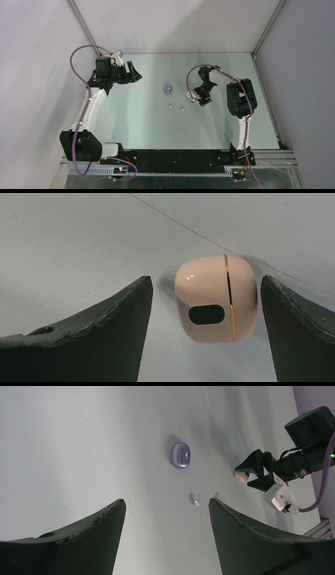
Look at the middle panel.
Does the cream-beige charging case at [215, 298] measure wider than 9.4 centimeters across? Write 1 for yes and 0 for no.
0
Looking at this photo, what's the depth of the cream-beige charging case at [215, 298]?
About 136 millimeters.
